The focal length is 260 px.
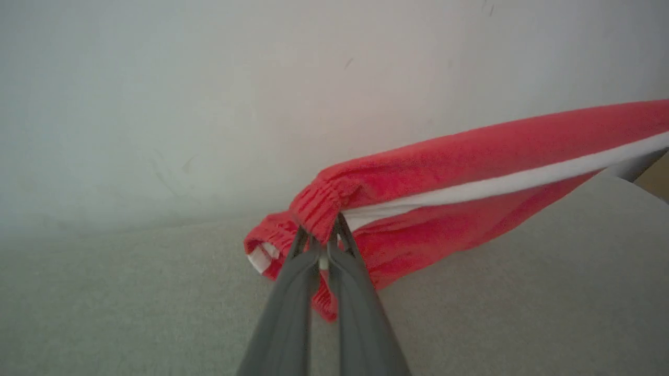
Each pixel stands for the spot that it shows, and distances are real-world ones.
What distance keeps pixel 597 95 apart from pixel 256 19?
56.6 centimetres

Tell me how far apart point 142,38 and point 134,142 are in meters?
0.115

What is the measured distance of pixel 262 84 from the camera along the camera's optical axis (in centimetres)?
27.9

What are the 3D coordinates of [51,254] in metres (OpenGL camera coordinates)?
(-0.269, -0.071, -0.236)

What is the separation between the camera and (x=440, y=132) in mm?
391

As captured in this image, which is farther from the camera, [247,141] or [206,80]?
[247,141]

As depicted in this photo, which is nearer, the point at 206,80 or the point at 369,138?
the point at 206,80

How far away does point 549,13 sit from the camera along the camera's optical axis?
306mm

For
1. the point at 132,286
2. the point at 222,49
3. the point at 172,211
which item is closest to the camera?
the point at 132,286

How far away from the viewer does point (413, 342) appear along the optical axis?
0.649ft

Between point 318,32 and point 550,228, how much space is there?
38.0cm

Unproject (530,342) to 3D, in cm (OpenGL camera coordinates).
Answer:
(16.4, -13.4, -20.6)

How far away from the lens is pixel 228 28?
23.8cm

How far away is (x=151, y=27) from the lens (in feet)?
0.728

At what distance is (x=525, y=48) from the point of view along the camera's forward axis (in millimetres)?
331

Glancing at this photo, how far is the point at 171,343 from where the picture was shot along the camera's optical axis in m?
0.181

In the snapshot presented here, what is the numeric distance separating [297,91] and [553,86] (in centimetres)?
39.7
